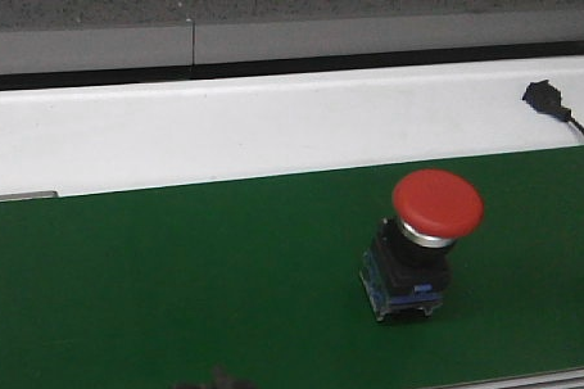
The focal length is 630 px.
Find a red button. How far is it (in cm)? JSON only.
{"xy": [439, 204], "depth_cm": 27.8}
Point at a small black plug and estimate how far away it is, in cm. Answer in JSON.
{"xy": [542, 95], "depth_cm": 53.1}
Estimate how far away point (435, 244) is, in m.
0.281
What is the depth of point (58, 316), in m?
0.324
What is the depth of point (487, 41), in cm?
56.3
